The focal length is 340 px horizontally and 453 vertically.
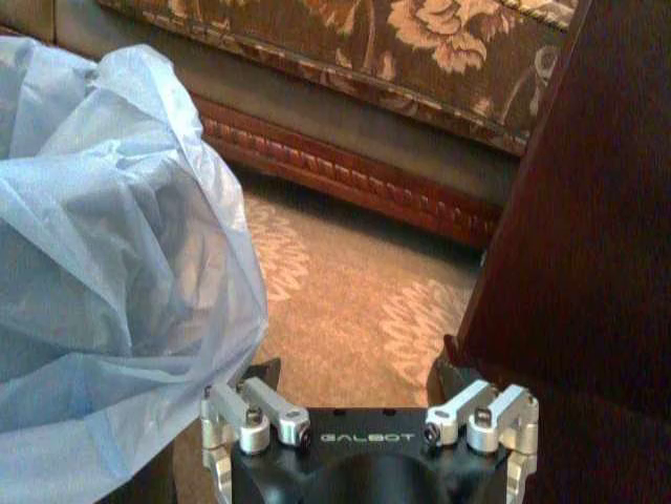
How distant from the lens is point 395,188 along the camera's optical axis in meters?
0.77

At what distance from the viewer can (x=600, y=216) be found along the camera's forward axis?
404 millimetres

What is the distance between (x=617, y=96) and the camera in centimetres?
36.3

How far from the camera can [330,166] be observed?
763 mm

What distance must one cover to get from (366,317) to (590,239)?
345 mm

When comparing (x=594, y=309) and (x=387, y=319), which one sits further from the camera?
(x=387, y=319)

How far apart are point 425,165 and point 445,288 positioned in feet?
0.71

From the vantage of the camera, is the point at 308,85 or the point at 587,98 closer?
the point at 587,98

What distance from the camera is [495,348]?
469mm

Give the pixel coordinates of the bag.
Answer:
[115, 264]

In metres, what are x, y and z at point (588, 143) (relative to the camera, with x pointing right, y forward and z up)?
(0.280, 0.379, 0.097)

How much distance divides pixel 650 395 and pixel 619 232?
8.23 inches

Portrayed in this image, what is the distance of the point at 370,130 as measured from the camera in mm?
744

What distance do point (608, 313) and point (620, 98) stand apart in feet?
0.67

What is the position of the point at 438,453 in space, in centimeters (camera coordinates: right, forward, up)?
(3.5, 12.0, -5.1)

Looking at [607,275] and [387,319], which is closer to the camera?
[607,275]

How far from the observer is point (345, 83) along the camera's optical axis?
25.41 inches

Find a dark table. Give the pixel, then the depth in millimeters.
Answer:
[586, 232], 411 millimeters

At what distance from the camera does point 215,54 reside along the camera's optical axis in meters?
0.71
